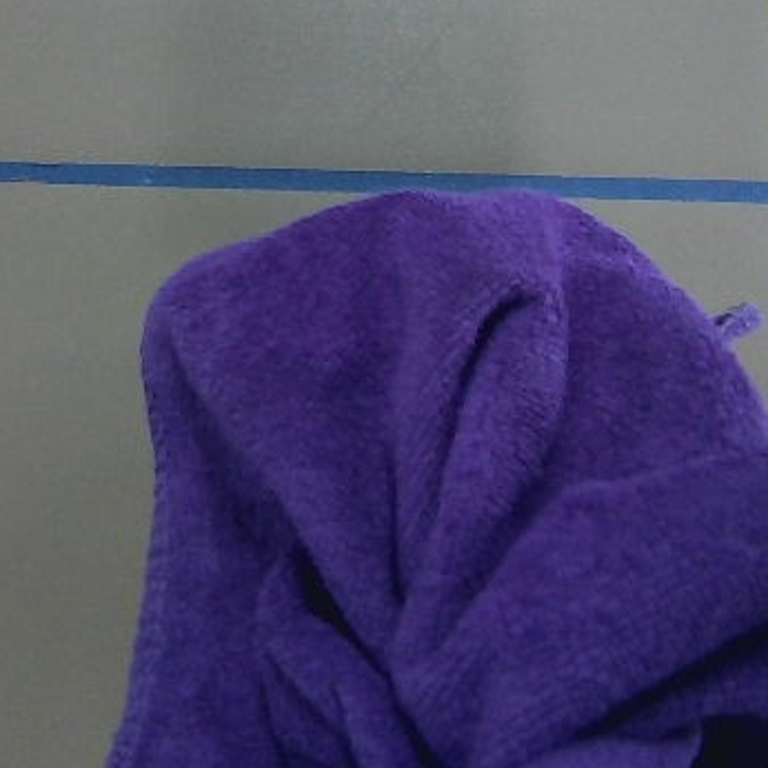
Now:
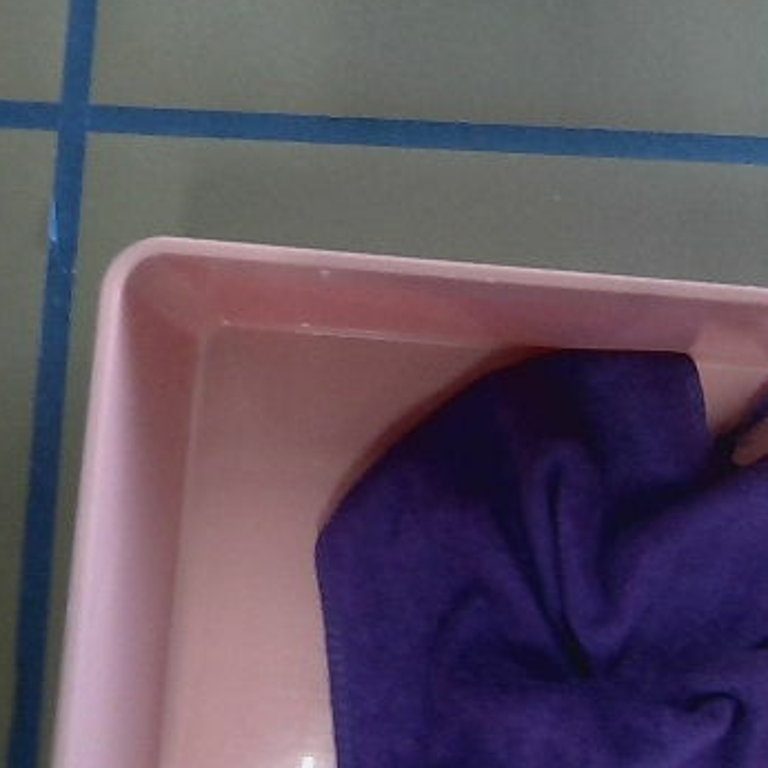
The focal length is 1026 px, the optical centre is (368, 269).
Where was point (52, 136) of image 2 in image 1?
out of view
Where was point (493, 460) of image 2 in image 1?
out of view
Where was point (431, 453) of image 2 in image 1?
out of view
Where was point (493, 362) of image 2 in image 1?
out of view
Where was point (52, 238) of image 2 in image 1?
out of view
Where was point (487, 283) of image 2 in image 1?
out of view
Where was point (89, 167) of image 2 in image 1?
out of view
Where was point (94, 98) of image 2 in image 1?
out of view
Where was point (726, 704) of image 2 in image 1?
out of view
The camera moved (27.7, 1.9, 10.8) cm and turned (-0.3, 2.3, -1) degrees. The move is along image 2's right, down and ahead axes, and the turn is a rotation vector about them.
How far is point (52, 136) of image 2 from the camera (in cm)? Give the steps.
Same point in image 1: out of view, so can't triangulate
Depth by eye ≈ 36.1 cm
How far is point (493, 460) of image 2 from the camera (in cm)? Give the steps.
Same point in image 1: out of view, so can't triangulate
Depth by eye ≈ 33.2 cm
